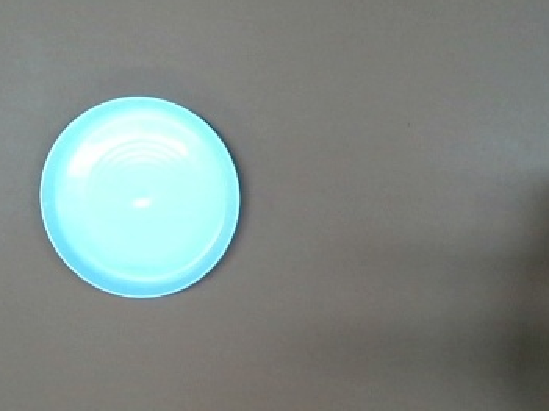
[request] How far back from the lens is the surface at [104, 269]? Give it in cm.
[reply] roughly 57.3 cm
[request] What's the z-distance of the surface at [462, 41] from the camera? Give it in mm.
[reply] roughly 580 mm
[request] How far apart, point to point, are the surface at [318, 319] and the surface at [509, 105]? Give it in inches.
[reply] roughly 10.5 in
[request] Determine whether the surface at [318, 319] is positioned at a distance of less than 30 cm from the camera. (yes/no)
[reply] no
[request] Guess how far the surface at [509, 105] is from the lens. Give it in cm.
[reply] roughly 58.3 cm
